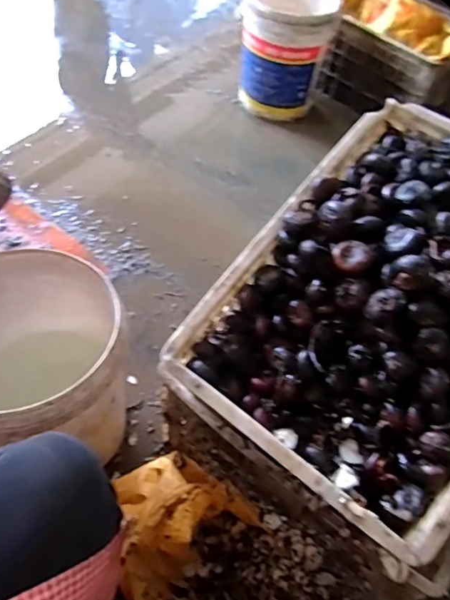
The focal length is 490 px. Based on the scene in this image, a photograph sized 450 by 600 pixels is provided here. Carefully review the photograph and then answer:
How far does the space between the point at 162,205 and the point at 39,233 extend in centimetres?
36.9

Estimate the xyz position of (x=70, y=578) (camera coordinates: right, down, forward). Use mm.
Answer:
(-152, 275, 479)

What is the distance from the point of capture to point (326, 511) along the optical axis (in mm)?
654

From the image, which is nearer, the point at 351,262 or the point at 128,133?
the point at 351,262

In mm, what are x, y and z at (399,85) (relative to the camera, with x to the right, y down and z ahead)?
(604, -741, 1679)

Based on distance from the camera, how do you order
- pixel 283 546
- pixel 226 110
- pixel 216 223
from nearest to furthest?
1. pixel 283 546
2. pixel 216 223
3. pixel 226 110

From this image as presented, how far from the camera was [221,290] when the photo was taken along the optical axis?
2.011ft

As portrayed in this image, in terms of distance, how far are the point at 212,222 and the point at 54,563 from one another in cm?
116.0

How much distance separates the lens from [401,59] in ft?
5.402

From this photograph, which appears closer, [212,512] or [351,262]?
[351,262]

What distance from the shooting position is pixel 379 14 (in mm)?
1856

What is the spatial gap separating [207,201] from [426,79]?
843 millimetres

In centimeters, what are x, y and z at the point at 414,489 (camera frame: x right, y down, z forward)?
(20.8, 20.7, 52.9)

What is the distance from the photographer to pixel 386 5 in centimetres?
187.4

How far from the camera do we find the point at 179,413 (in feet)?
2.710

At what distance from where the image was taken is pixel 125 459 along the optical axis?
96.9 centimetres

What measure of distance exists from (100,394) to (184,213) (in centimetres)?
88.4

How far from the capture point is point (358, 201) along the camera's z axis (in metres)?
0.638

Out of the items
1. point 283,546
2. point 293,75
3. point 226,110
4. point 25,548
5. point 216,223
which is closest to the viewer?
point 25,548

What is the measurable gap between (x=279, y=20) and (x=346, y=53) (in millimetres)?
363

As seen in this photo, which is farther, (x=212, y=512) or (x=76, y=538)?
(x=212, y=512)

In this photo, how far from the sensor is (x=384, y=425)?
562mm

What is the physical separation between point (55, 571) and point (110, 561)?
80 millimetres
